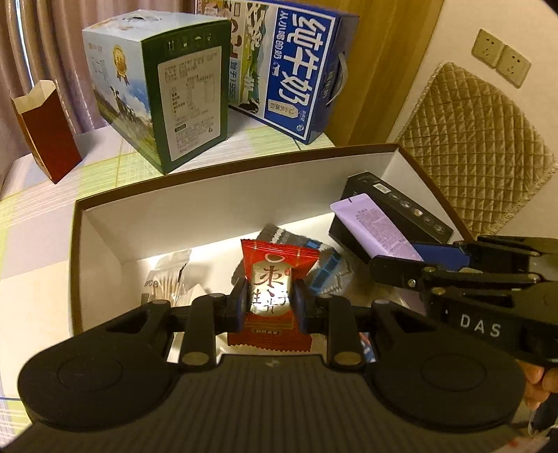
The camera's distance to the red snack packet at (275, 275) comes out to 14.5 centimeters.
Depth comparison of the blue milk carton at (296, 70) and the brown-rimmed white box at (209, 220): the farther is the blue milk carton.
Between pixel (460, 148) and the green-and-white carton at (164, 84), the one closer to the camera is the green-and-white carton at (164, 84).
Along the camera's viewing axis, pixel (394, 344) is 6.3 centimeters out.
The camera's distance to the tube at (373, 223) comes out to 17.8 centimeters.
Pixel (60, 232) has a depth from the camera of 27.3 centimeters.
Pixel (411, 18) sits 45.0 centimeters from the camera.
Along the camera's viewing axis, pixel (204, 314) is 8.5 centimeters out.
